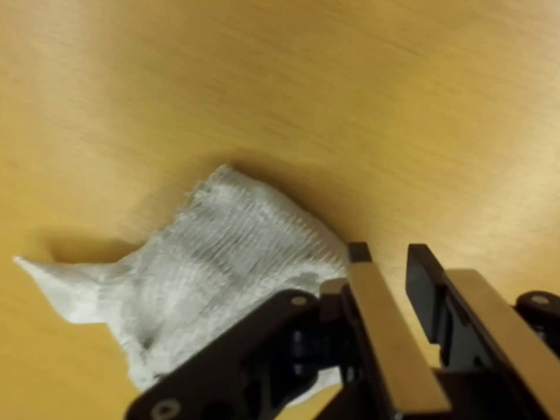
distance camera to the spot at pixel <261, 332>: 4.0 in
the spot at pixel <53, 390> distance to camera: 17.2 in
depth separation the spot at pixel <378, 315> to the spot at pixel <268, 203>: 7.1 in
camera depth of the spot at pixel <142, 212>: 13.4 in
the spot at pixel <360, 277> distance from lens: 5.3 in
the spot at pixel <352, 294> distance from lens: 4.8 in
